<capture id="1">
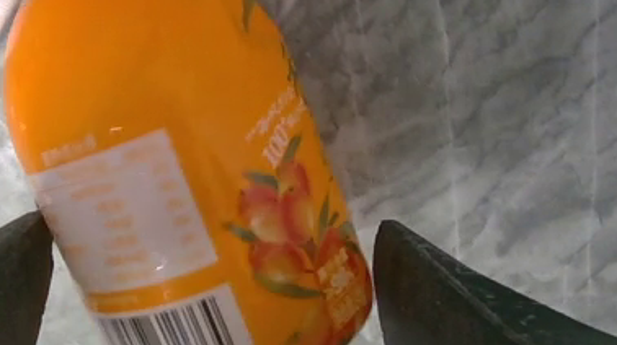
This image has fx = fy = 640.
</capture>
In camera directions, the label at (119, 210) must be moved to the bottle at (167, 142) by 0.9cm right, 1.3cm up and 0.3cm back.
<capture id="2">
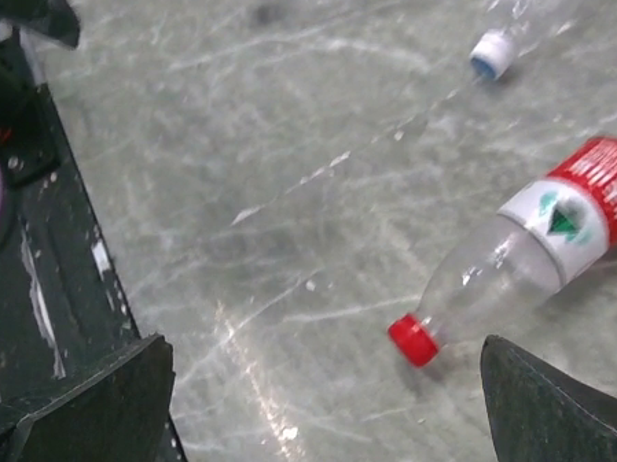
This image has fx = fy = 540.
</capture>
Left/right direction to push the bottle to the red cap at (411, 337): left.
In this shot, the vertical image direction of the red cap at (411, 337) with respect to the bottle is down.
